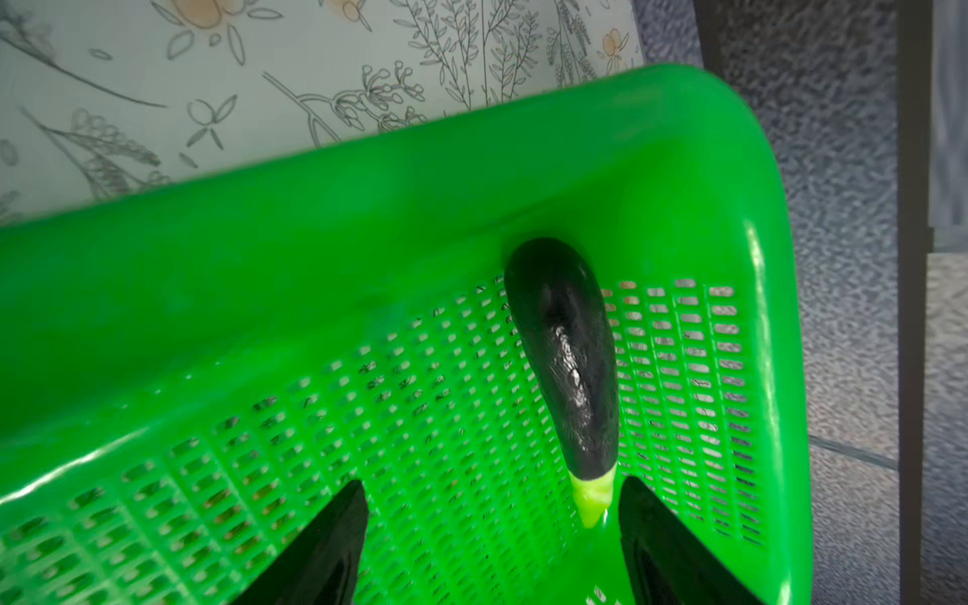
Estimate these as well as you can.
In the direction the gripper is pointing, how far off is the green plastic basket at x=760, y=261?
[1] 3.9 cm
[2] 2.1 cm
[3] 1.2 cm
1
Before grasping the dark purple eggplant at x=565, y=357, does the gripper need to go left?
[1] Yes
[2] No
2
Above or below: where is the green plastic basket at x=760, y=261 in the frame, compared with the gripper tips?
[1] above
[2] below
1
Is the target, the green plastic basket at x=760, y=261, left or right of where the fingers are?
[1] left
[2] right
2
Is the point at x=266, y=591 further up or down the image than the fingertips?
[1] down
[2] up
1
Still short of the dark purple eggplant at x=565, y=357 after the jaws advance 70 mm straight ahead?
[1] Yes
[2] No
2
